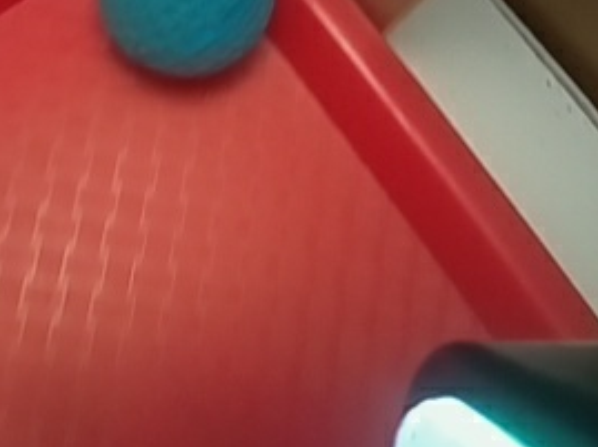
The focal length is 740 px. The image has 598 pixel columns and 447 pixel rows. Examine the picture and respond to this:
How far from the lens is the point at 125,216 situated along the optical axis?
17.7 cm

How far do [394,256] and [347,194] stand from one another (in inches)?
0.73

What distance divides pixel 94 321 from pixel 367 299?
0.216 ft

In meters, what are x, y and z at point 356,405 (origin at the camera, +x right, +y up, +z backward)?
(0.013, -0.043, -0.184)

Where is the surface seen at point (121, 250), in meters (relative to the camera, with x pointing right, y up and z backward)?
(-0.042, -0.007, -0.176)

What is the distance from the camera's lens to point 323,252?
0.615ft

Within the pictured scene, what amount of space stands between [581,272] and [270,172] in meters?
0.085

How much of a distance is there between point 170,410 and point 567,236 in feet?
0.369

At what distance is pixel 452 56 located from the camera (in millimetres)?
211

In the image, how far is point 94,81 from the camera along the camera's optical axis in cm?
18.0

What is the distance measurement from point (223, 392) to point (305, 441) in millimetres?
22

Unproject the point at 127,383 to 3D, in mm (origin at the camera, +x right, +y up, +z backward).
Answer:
(-39, -38, -173)

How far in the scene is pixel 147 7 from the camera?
15.6 centimetres

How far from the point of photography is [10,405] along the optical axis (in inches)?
6.51

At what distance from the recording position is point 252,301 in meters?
0.182

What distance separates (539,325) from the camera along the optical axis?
183 millimetres

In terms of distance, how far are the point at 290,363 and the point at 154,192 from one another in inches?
2.04

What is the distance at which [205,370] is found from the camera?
0.581 ft
